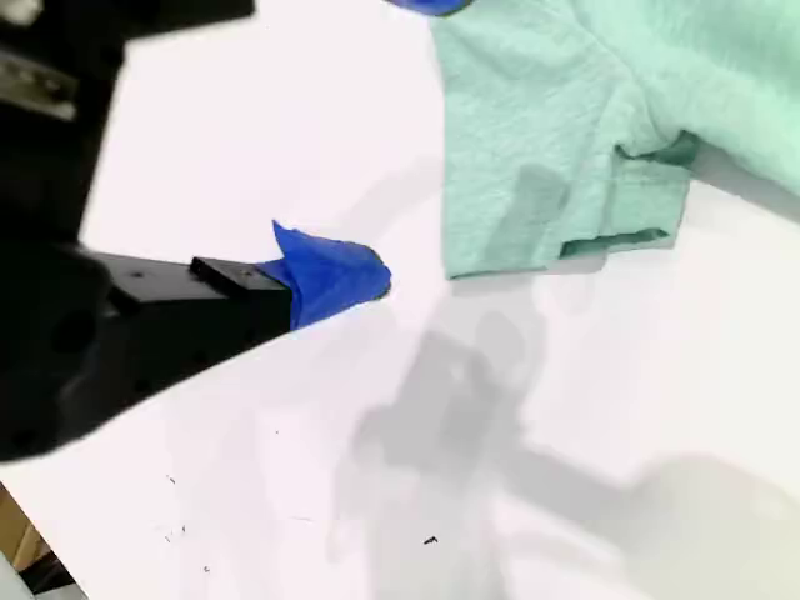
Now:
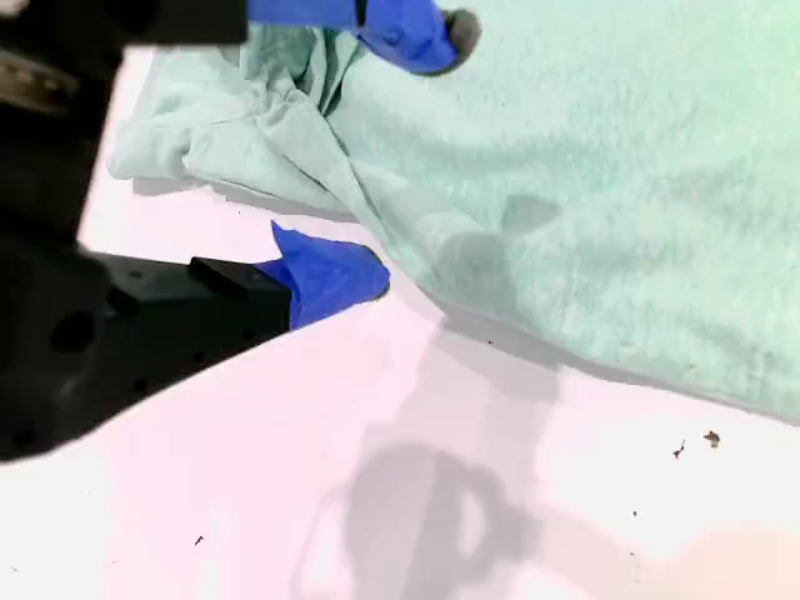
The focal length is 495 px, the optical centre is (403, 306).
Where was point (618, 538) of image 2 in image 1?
out of view
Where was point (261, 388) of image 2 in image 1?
[539, 348]
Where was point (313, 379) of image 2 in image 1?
[639, 358]
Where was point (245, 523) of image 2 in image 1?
[501, 510]
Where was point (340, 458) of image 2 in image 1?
[685, 479]
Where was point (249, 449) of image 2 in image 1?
[513, 423]
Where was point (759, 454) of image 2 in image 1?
out of view
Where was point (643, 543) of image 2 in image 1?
out of view
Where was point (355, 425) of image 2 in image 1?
[720, 443]
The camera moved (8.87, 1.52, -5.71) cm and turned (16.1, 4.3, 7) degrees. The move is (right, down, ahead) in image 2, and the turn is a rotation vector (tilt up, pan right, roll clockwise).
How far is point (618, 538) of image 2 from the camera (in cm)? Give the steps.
In image 1: out of view, so can't triangulate
Depth ≈ 11.7 cm
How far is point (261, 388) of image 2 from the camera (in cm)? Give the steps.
In image 1: (539, 348)
Lens distortion: small
With the camera's turn undone = (539, 348) rotated by (-16.1, -4.3, -7) degrees = (520, 477)
Disparity in x = 520 - 261 = 259 px
Pixels from centre = 520 - 403 = 117 px
Depth = (focal length * move right - pixels from centre * move ahead) / disparity = (495 * 8.87 - 117 * (-5.71)) / 259 = (4390.65 - (-668.07)) / 259 = 5058.72 / 259 = 19.5 cm
